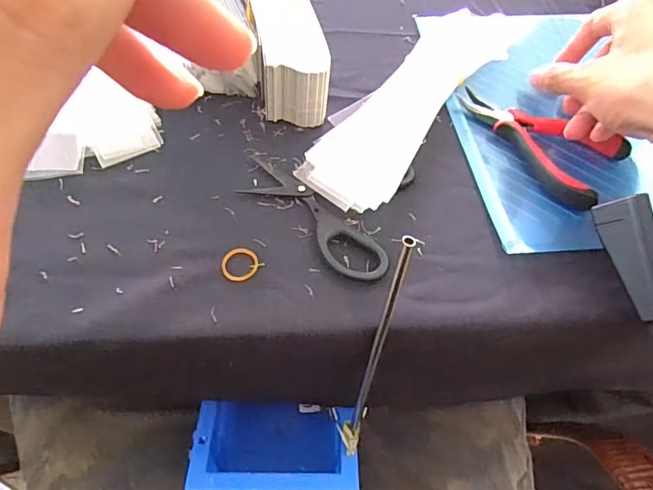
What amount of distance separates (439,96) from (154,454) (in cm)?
37.8

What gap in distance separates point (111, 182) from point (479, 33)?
0.313m

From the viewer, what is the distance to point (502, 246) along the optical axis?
0.296m

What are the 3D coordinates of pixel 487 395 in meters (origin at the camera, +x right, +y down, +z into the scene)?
(0.147, 0.137, 0.439)

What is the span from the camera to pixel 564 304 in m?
0.280

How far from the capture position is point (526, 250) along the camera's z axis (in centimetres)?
29.5

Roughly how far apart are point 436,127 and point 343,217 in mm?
107

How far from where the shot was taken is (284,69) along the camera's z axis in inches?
12.05

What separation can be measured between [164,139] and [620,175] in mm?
319

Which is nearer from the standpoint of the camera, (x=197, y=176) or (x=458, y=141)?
(x=197, y=176)

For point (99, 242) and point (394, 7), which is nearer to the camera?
point (99, 242)

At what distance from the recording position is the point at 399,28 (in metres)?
0.409

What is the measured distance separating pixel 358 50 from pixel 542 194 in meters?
0.184

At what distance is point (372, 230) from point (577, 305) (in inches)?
4.97

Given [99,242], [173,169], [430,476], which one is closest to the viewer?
[99,242]

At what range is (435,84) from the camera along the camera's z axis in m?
0.366

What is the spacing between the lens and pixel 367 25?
40.6cm

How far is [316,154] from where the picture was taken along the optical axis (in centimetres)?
31.1

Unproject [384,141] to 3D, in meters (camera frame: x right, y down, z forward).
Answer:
(0.040, -0.071, 0.329)

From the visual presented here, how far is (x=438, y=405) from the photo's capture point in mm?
434

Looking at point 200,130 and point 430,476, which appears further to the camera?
point 430,476

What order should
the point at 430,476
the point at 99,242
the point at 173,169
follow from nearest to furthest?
the point at 99,242
the point at 173,169
the point at 430,476

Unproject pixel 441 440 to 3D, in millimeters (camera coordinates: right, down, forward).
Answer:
(101, 172, 423)
